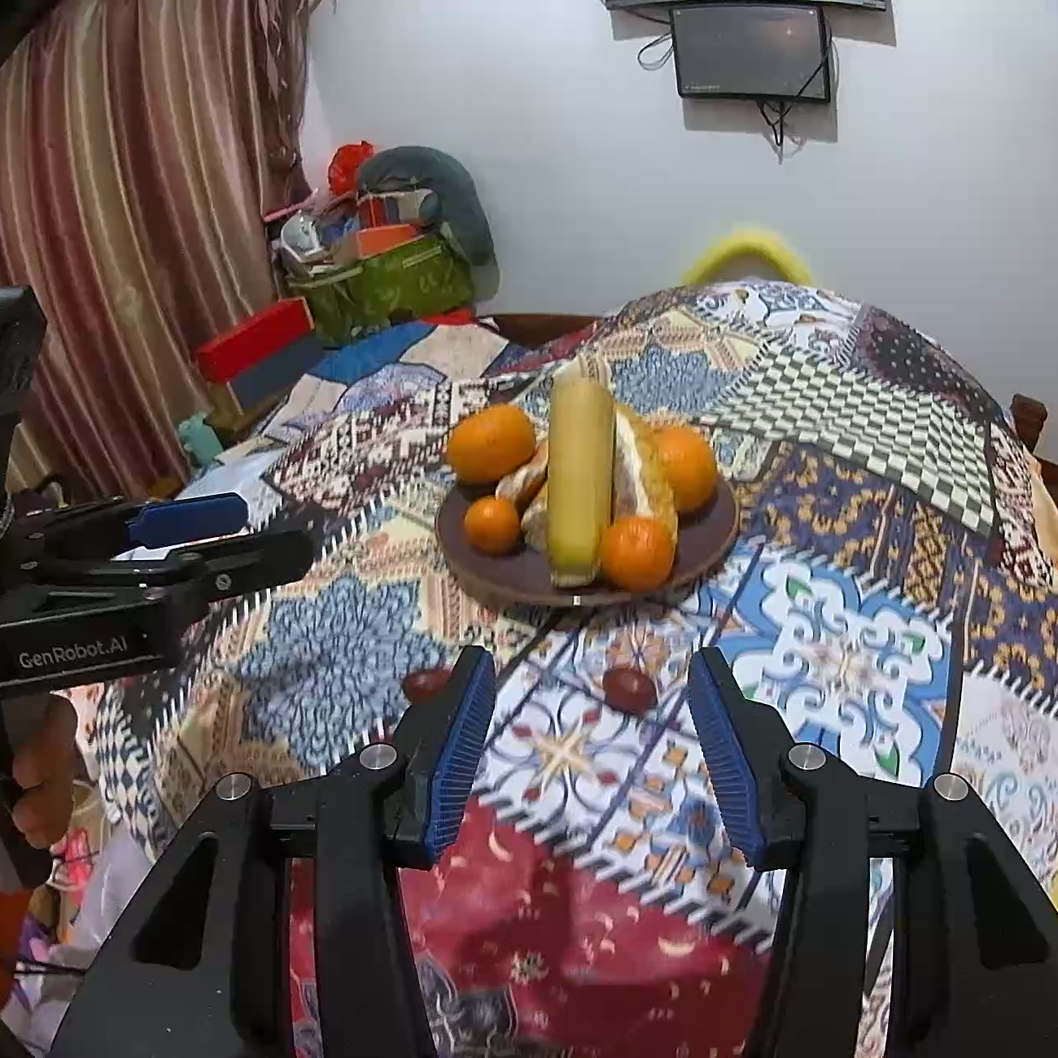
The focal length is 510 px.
[request] Does the orange seen at [636, 556] measure wider than 70 mm? Write 1 for yes and 0 for no.
[reply] 0
[request] Does moving the patchwork cloth seen at [595, 912] to where the orange seen at [636, 556] is mean moving it farther from the camera or closer to the camera?
[reply] farther
[request] To get the orange seen at [636, 556] onto the patchwork cloth seen at [595, 912], is the required image direction down or up?
[reply] down
